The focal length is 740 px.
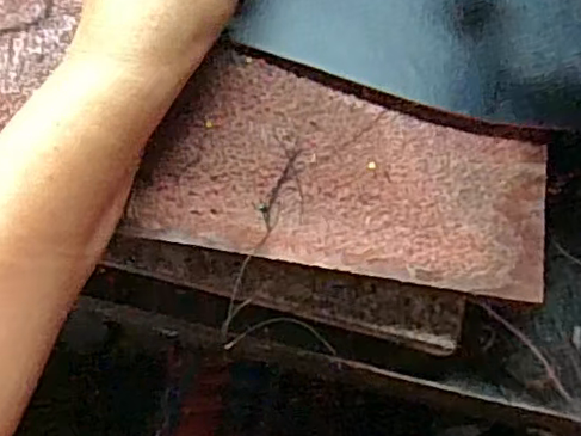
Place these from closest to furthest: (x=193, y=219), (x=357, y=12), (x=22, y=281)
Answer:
(x=22, y=281) → (x=193, y=219) → (x=357, y=12)

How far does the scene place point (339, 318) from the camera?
31.7 cm

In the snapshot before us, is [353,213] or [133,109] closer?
[133,109]

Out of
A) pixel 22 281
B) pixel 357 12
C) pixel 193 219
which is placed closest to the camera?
pixel 22 281

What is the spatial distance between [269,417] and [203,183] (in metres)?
0.281

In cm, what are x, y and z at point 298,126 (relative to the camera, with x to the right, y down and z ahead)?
(0.3, -3.9, 31.4)

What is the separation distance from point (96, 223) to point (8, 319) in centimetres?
4.7

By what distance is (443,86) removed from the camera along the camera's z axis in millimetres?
321

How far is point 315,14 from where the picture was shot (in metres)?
0.327

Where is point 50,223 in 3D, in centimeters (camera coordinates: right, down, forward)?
(-8.2, 0.2, 24.7)

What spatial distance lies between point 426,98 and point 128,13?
5.24 inches

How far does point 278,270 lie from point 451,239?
72 millimetres

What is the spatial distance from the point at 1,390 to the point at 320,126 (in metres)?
0.162

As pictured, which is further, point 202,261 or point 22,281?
point 202,261

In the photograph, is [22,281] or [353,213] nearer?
[22,281]

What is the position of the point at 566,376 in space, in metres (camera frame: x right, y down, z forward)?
(0.116, 0.067, 0.333)

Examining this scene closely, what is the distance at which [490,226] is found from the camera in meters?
0.309

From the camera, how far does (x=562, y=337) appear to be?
33.9 cm

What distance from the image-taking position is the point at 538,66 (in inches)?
12.84

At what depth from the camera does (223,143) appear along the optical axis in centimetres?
30.9

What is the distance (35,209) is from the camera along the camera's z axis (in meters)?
0.243

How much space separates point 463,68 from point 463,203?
6.0 centimetres

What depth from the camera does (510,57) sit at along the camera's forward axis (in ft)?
1.076
